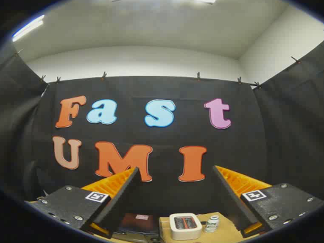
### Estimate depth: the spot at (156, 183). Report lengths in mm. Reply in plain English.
From the lens, the spot at (156, 183) is about 735 mm away.

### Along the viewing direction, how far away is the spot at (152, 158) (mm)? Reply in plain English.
The distance from the camera to the spot at (152, 158) comes out to 798 mm.

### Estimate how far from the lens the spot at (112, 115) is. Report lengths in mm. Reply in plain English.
The z-distance from the camera to the spot at (112, 115) is 918 mm.

